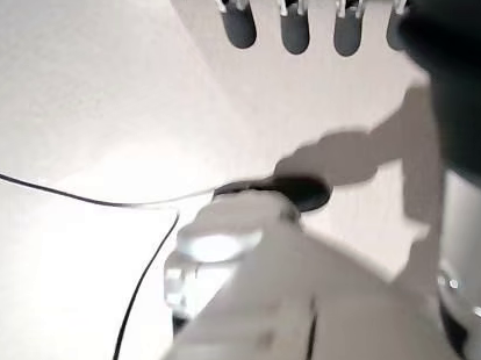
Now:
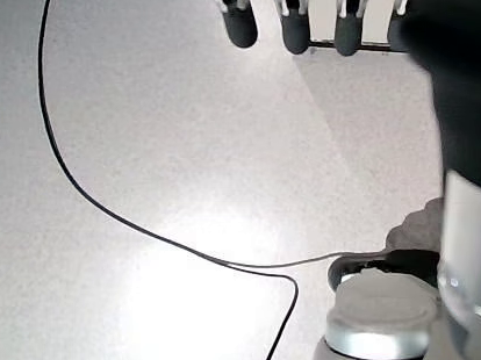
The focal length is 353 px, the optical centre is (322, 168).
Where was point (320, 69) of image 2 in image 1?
[196, 5]
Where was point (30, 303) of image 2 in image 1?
out of view
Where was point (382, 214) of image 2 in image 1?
[267, 146]
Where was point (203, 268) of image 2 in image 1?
[80, 209]
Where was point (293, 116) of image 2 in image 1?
[167, 55]
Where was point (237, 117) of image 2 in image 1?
[105, 56]
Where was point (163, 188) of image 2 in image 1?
[28, 134]
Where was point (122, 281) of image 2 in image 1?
out of view
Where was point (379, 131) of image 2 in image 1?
[256, 70]
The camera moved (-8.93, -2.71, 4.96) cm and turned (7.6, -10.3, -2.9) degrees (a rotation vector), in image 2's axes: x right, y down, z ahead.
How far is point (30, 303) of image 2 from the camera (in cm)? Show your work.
In image 1: out of view, so can't triangulate
Estimated depth ≈ 58.3 cm
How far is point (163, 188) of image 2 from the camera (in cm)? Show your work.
In image 1: (28, 134)
Lens distortion: too large to triangulate
Estimated depth ≈ 60.3 cm
